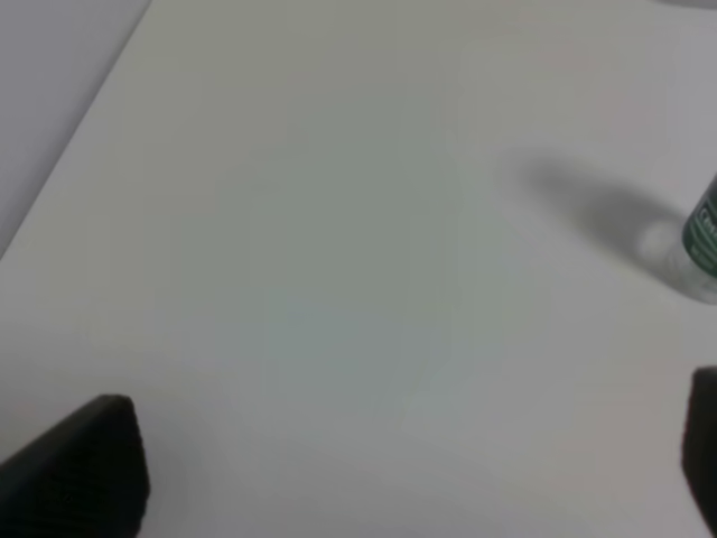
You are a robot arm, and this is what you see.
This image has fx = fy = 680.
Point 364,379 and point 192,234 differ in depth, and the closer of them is point 364,379.
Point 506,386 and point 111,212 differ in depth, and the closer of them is point 506,386.
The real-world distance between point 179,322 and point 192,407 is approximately 5.8 cm.
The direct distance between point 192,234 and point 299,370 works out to 12.7 cm.
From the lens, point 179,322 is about 41.4 cm away.
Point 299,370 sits 39.6 cm from the camera.
